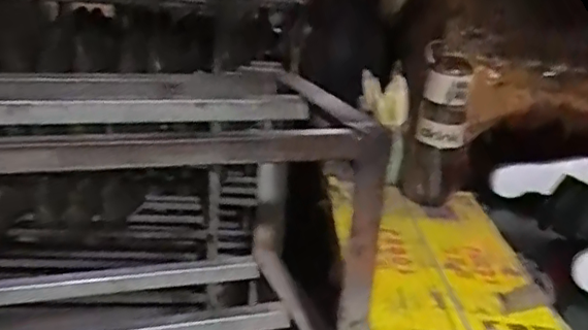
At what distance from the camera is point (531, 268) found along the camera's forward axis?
81.9 cm

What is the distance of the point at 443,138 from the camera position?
36.15 inches

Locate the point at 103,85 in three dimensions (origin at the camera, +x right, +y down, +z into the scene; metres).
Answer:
(-0.183, -0.077, 0.592)

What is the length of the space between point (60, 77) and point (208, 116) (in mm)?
162

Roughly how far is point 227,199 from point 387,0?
1132 mm

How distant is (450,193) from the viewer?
3.199 feet

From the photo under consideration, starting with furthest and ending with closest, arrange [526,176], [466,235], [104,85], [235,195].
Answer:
[235,195], [526,176], [466,235], [104,85]

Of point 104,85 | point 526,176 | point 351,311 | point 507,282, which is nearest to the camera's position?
point 351,311

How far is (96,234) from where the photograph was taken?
1782mm

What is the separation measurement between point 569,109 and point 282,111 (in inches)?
23.63

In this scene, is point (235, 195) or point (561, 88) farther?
point (235, 195)

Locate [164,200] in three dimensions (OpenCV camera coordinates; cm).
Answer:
(-38.8, 10.7, 184.6)

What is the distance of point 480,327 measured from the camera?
642mm

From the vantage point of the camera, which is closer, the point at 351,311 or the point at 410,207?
the point at 351,311

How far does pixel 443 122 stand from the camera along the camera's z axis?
94.8 cm

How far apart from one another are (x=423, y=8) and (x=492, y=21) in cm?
16.5

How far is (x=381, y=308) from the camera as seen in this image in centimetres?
66.4

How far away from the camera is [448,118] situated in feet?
3.106

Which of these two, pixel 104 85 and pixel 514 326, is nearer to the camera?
pixel 104 85

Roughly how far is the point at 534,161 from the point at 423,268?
407mm

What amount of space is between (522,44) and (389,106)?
226 mm

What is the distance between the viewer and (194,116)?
53.4 cm

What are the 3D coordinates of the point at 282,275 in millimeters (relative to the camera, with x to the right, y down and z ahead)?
(-14, 135, 751)
